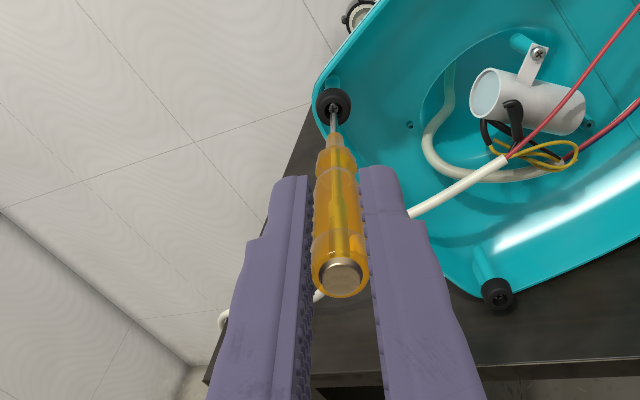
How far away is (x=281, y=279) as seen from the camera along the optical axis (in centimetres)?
11.3

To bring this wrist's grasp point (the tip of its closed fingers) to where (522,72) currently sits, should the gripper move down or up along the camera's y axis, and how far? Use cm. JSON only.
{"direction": "up", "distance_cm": 6.4}

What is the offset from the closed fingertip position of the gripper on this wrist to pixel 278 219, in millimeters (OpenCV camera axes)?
(-16, 7, -29)

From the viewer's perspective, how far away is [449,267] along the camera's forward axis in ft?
1.064

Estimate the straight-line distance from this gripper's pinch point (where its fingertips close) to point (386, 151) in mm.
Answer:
165

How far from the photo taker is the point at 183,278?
1.232 metres

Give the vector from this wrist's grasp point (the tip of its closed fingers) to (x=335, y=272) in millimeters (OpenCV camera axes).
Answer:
(-1, 19, -39)

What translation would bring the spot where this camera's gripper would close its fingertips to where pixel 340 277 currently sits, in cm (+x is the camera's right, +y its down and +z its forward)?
(0.0, 2.0, -3.8)

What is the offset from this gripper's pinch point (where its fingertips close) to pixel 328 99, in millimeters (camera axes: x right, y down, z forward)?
(-1, -45, 80)

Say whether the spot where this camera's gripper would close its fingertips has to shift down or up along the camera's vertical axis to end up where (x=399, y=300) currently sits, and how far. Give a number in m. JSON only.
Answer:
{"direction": "down", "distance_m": 0.020}

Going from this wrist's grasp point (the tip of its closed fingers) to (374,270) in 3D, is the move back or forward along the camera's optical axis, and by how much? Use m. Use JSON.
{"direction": "back", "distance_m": 0.055}

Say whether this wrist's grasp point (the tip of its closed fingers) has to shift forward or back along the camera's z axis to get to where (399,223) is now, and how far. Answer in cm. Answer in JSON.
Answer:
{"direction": "back", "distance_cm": 4.1}

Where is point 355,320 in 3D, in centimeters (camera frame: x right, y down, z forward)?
(2.5, 8.4, 37.3)

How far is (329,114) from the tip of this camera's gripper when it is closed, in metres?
0.098

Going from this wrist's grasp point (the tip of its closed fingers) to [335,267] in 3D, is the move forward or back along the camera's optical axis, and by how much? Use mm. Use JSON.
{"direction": "back", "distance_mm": 39}

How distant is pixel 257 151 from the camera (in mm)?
882

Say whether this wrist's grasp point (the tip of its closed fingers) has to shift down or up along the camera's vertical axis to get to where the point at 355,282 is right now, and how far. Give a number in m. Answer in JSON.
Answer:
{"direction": "down", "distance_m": 0.022}
